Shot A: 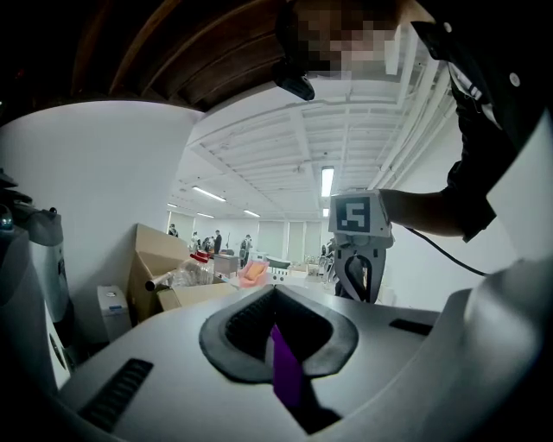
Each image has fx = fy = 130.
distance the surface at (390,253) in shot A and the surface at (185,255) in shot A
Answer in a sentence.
I get 3.42 meters.
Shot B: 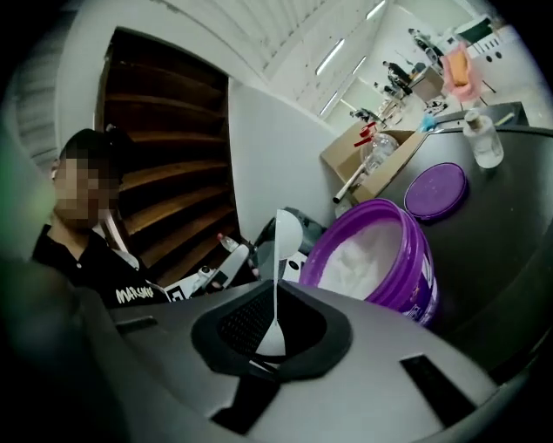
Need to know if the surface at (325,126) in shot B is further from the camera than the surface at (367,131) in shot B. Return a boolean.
true
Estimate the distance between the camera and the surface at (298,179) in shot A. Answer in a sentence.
I'd say 2.90 meters.
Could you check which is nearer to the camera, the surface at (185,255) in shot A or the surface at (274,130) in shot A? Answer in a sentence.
That's the surface at (185,255) in shot A.
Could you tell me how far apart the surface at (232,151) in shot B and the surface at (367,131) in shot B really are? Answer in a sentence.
My estimate is 1.36 meters.
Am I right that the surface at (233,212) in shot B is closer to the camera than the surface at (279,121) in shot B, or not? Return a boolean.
false
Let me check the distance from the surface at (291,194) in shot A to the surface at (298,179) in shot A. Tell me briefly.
Somewhere around 0.94 meters.
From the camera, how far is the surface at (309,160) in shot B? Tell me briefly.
Looks like 1.26 meters.
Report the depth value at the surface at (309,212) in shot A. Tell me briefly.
Approximately 4.89 meters.
